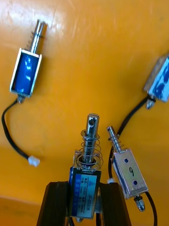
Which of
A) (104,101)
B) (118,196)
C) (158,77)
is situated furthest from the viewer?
(104,101)

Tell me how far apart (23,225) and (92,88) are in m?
0.126

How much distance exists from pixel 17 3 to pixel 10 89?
0.195ft

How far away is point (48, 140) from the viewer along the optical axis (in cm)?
16.2

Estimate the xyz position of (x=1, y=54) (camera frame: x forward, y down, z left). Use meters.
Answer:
(0.138, -0.043, 0.061)

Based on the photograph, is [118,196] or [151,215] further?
[151,215]

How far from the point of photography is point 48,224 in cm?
7.9

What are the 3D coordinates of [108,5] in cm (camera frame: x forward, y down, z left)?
(12.7, -7.4, -1.7)

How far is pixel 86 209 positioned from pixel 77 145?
0.064m

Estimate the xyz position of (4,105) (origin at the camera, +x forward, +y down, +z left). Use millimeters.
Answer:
(152, -6, 63)

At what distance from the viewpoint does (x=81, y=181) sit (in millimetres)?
100

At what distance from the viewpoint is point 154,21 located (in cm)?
13.0

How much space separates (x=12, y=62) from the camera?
140 millimetres

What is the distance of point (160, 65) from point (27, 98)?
0.102m

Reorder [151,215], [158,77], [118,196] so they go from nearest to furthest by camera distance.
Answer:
[118,196] < [158,77] < [151,215]

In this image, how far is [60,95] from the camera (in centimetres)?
14.8

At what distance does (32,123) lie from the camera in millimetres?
157

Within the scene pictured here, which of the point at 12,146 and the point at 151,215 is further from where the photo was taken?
the point at 151,215

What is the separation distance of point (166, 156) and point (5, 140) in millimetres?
136

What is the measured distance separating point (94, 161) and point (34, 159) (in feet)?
0.248

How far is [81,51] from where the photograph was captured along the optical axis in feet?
0.450

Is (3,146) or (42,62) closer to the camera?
(42,62)

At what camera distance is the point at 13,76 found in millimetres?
128
